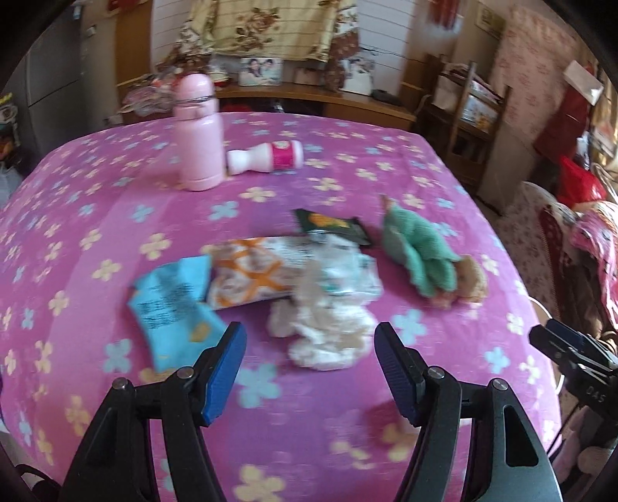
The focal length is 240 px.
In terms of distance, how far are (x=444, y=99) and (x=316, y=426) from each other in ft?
5.500

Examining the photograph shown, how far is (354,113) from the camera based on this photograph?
114.4 centimetres

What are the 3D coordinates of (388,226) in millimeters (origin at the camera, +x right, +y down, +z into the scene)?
(88, -42, 247)

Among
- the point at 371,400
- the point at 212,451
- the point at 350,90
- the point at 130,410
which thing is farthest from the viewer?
the point at 350,90

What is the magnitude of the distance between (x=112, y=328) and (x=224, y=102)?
1399 mm

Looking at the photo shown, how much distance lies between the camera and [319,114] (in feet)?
3.977

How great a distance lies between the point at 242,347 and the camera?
4.23 inches

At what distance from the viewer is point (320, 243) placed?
9.47 inches

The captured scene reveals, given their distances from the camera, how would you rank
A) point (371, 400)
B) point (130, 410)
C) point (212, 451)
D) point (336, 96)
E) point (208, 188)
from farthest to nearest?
1. point (336, 96)
2. point (208, 188)
3. point (371, 400)
4. point (212, 451)
5. point (130, 410)

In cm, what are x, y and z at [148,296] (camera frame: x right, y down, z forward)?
(-13.9, 2.7, 17.1)

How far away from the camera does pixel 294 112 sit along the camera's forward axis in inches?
48.83

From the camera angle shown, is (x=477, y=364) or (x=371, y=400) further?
(x=477, y=364)

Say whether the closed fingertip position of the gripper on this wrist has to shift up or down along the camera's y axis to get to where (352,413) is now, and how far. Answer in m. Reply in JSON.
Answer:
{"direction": "down", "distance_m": 0.082}

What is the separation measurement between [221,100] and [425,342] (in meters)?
1.496

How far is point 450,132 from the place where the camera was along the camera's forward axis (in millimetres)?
1015

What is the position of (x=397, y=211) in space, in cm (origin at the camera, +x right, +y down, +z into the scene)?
(10.1, -6.2, 25.1)

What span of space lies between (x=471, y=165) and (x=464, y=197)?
3.522 ft

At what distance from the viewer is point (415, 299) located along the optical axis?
23.5cm

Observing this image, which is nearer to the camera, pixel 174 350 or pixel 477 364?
pixel 174 350

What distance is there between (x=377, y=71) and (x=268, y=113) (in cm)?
117.5

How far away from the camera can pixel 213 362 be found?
0.268ft

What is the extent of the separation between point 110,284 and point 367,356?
276mm

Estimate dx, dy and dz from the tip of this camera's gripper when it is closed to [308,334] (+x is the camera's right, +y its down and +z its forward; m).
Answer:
(0.000, 0.018, 0.045)

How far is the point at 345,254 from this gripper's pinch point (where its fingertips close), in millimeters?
68

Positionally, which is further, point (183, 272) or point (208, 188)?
point (208, 188)

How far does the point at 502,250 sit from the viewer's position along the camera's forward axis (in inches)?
12.76

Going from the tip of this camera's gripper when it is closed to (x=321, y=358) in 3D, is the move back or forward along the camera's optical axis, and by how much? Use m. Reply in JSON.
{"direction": "forward", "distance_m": 0.039}
